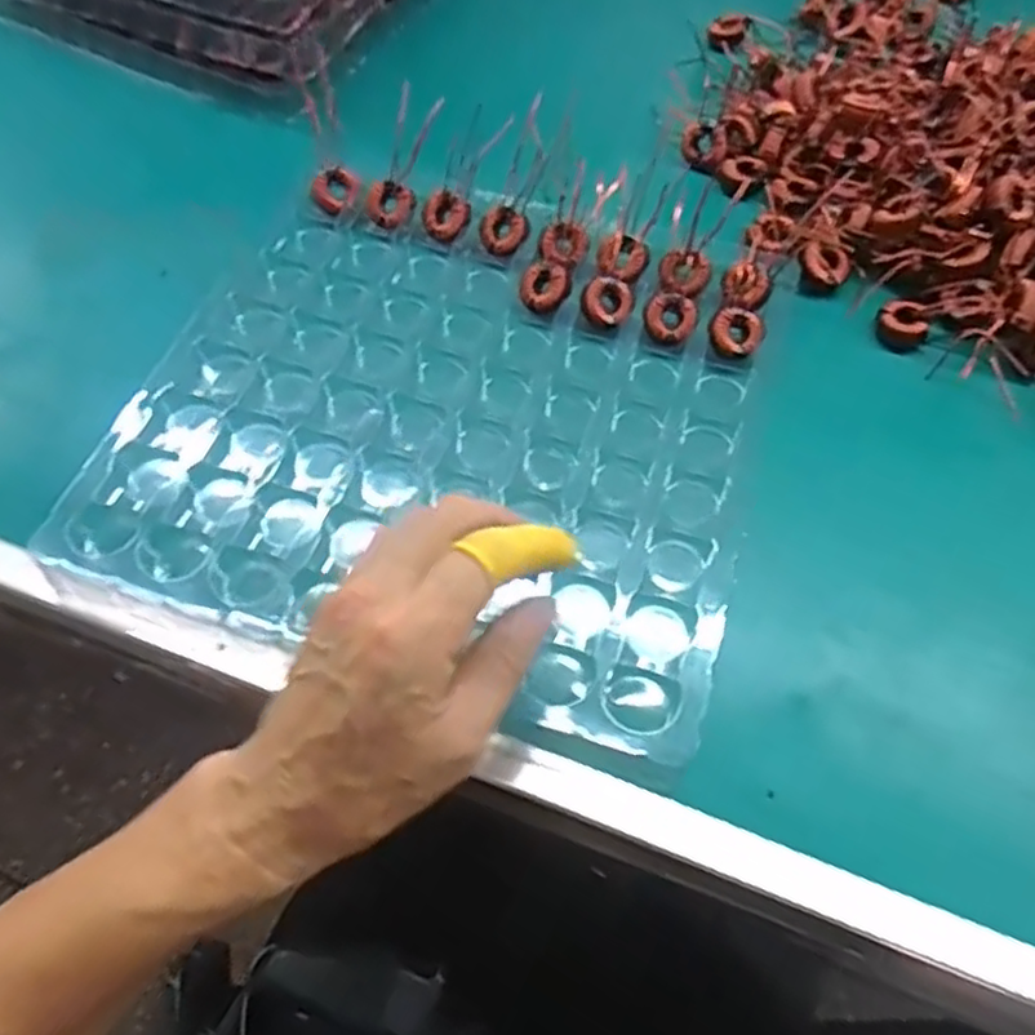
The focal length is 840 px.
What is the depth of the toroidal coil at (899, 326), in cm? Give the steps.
Edge pixels: (874, 326), (930, 326)
Physical size ≈ 2.9 cm
Size in the image = 930 - 874 = 56 px
Depth = focal length · physical size / size in the image = 840 · 2.9 / 56 = 43.5 cm
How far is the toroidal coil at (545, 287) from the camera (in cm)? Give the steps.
Edge pixels: (545, 260), (545, 315)
Physical size ≈ 2.9 cm
Size in the image = 315 - 260 = 55 px
Depth = focal length · physical size / size in the image = 840 · 2.9 / 55 = 44.3 cm
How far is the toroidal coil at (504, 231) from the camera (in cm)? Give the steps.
Edge pixels: (503, 204), (503, 258)
Physical size ≈ 3.0 cm
Size in the image = 258 - 204 = 54 px
Depth = focal length · physical size / size in the image = 840 · 3.0 / 54 = 46.7 cm
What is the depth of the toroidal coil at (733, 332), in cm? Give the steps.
Edge pixels: (709, 332), (764, 332)
Physical size ≈ 2.8 cm
Size in the image = 764 - 709 = 55 px
Depth = focal length · physical size / size in the image = 840 · 2.8 / 55 = 42.8 cm
